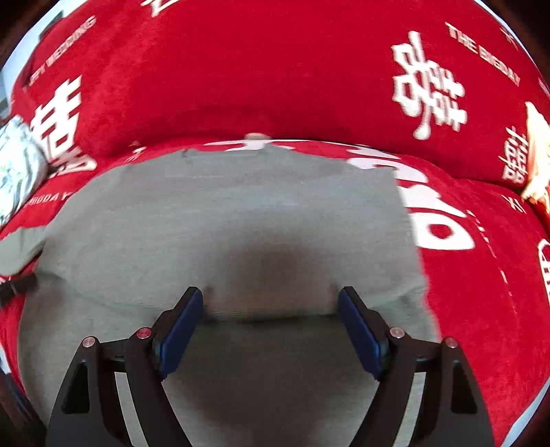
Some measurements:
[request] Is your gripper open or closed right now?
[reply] It's open.
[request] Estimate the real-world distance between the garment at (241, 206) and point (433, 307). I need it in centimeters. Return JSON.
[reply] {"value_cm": 19.4}
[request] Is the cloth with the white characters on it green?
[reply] No, the cloth with the white characters is red.
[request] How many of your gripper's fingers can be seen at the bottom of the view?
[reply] Two of my gripper's fingers can be seen.
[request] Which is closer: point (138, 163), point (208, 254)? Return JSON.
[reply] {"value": "point (208, 254)"}
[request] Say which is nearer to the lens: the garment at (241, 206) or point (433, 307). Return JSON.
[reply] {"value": "point (433, 307)"}
